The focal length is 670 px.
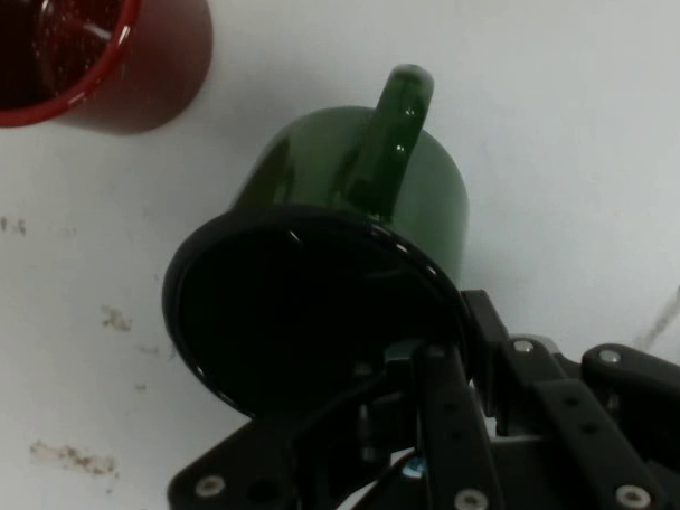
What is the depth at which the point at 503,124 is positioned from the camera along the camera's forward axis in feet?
0.933

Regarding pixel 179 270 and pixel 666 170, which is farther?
pixel 666 170

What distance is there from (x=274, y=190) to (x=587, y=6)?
17.9 cm

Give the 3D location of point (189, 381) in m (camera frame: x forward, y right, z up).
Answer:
(0.311, -0.069, -0.058)

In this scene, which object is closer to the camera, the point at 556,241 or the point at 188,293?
the point at 188,293

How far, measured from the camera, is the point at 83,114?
0.238 meters

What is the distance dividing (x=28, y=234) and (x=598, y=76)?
260 mm

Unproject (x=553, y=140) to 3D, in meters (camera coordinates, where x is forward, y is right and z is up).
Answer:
(0.282, 0.089, 0.048)

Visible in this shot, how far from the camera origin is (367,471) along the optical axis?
0.146 metres

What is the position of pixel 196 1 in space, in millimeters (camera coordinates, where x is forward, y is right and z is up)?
(276, -58, 103)

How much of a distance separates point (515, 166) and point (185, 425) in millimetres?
187

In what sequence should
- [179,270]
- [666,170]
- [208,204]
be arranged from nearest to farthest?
[179,270]
[666,170]
[208,204]

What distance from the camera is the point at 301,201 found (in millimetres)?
167

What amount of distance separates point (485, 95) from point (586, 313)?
101 millimetres

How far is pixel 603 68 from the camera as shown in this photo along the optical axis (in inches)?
10.94

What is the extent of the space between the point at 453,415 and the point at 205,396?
0.698 ft

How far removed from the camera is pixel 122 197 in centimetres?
30.9

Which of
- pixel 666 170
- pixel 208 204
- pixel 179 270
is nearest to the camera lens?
pixel 179 270

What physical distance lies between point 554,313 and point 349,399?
174mm

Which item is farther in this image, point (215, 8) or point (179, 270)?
point (215, 8)

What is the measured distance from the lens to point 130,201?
30.8 cm

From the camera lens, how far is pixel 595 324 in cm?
28.5

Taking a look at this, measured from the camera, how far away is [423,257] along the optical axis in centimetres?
16.4
